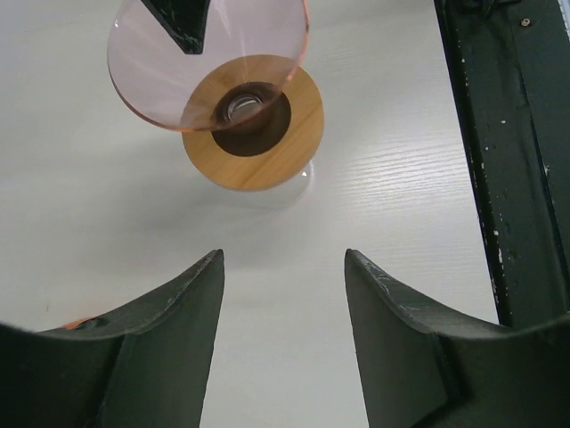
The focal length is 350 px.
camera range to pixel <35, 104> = 51 centimetres
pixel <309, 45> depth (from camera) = 46 centimetres
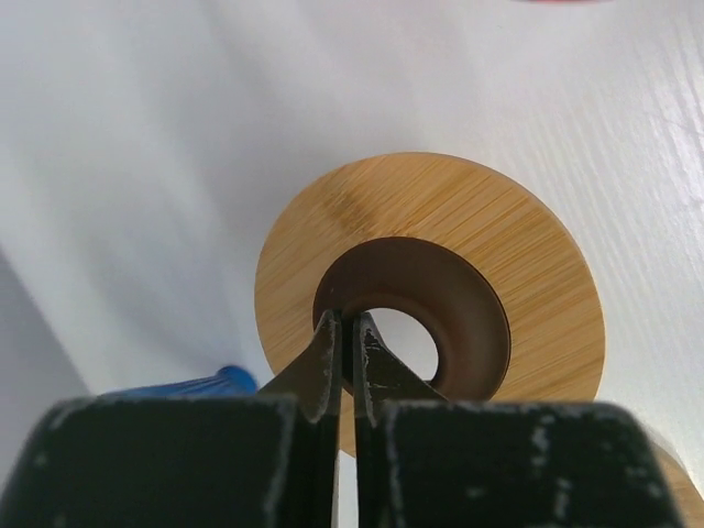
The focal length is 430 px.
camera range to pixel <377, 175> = 13 centimetres
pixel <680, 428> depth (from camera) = 20 centimetres
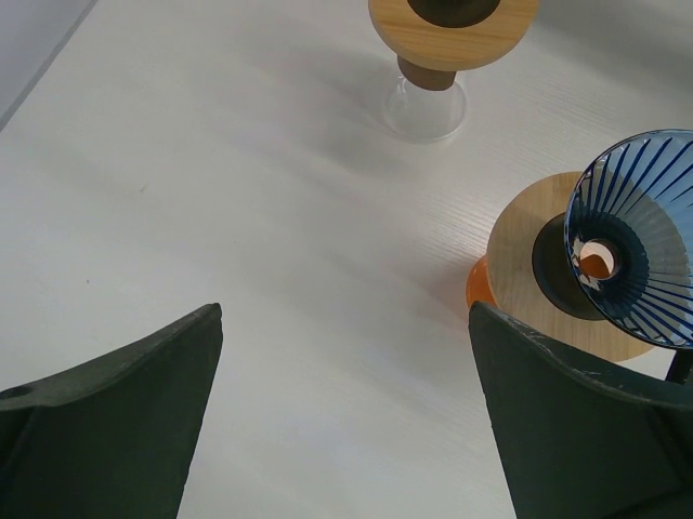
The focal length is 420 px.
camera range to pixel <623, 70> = 43 centimetres
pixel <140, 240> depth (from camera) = 42 centimetres
